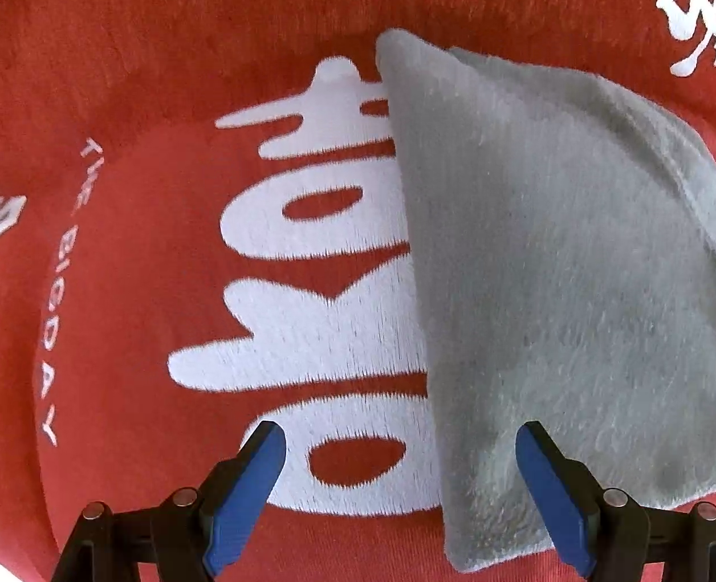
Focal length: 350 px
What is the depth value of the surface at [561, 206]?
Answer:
13.8cm.
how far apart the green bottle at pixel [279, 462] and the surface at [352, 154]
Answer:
This image doesn't seem to have a green bottle in it.
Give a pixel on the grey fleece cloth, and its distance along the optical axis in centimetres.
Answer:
[568, 284], 12.5cm
